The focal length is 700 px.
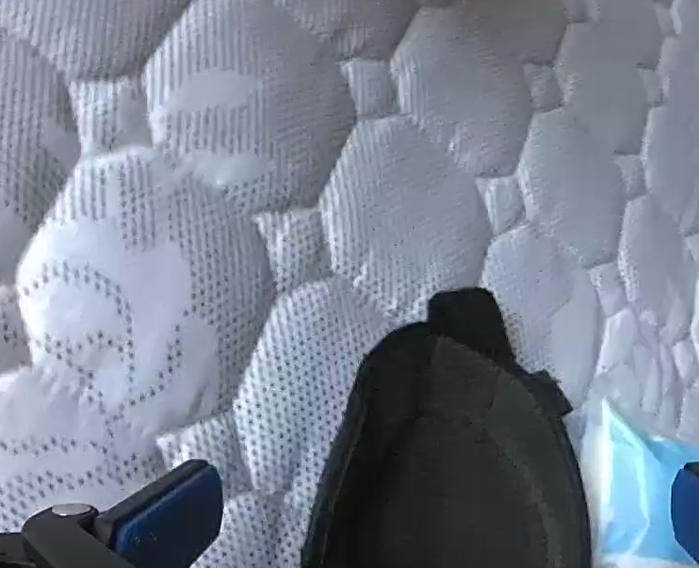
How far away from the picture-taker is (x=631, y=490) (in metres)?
0.230

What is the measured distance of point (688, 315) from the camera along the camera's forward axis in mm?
338

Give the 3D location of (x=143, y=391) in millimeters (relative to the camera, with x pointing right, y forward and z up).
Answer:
(-55, 180, -28)

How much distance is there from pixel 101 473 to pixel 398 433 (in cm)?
8.8

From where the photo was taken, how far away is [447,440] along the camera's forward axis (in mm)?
216

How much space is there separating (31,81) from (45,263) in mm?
52

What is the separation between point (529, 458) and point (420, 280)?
0.072 metres

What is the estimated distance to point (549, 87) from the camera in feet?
1.017

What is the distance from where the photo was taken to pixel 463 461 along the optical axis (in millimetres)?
215

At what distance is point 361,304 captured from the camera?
22.8cm

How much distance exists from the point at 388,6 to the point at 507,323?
0.132 m

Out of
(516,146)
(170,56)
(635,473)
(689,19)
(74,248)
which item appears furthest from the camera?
(689,19)

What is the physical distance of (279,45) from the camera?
0.746 feet

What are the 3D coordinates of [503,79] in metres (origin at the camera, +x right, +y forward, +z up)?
(0.065, 0.293, 0.089)

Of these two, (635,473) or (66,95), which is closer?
(66,95)

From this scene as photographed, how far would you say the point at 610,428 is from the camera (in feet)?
0.804

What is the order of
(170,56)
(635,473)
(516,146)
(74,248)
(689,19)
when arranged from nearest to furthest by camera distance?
1. (74,248)
2. (170,56)
3. (635,473)
4. (516,146)
5. (689,19)

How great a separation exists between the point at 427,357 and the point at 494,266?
0.062 meters

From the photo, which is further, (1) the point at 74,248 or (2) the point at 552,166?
(2) the point at 552,166

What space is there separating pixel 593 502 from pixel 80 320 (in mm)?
183

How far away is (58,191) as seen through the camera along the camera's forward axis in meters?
0.177

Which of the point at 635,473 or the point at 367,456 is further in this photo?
the point at 635,473

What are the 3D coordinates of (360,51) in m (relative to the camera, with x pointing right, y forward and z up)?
(0.003, 0.249, 0.085)
